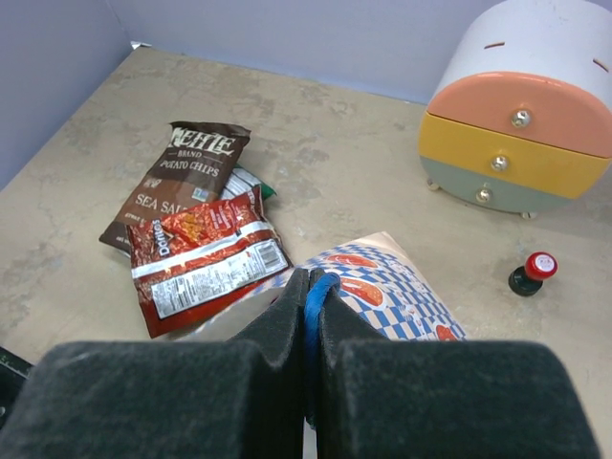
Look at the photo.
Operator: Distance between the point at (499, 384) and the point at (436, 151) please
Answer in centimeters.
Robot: It comes to 54 cm.
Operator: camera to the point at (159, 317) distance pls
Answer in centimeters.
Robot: The point at (159, 317) sits about 54 cm away.
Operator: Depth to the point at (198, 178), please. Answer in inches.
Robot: It's about 25 in away.
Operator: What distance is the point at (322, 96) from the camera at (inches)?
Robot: Somewhere near 31 in.
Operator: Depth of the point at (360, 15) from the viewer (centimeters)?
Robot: Its depth is about 65 cm.
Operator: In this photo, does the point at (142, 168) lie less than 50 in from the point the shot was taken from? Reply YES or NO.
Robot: YES
